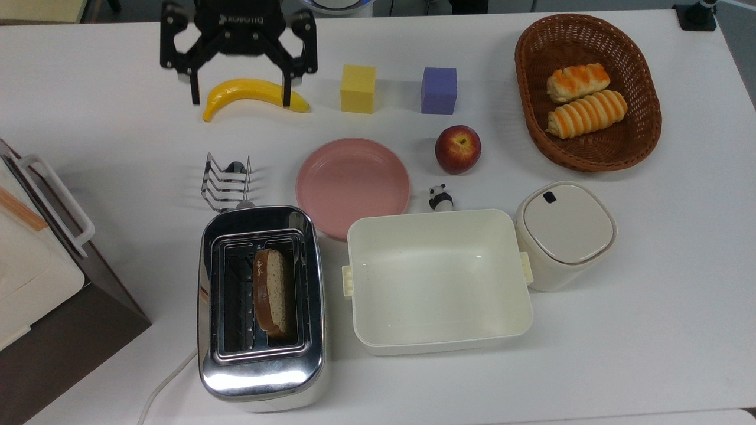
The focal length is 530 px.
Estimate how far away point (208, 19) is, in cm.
48.4
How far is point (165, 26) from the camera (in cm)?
47.9
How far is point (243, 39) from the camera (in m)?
0.505
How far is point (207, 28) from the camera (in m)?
0.490
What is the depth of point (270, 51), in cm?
51.4
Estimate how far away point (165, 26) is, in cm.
47.9
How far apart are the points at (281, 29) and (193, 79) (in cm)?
10.2
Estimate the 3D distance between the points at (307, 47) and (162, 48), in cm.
13.6
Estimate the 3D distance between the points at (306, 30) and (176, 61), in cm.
12.9
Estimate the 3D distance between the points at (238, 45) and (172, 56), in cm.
6.3
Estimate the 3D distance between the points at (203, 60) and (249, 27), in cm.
5.5
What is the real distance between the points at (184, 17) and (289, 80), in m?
0.115
